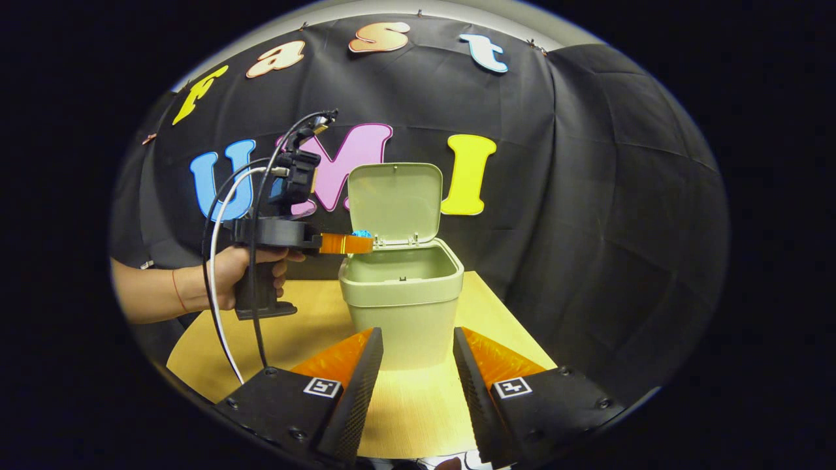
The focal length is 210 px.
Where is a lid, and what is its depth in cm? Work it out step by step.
Position in the image: (393, 188)
Endpoints: (349, 203), (440, 203)
Size in pixels = 440 - 349 = 91 px
Actual size ≈ 19.1 cm
Depth = focal length · actual size / size in pixels = 210 · 19.1 / 91 = 44.1 cm
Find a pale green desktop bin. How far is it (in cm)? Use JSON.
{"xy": [384, 284], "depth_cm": 27.8}
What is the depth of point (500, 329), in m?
0.47
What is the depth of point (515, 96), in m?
0.49
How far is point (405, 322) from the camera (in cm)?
30.9
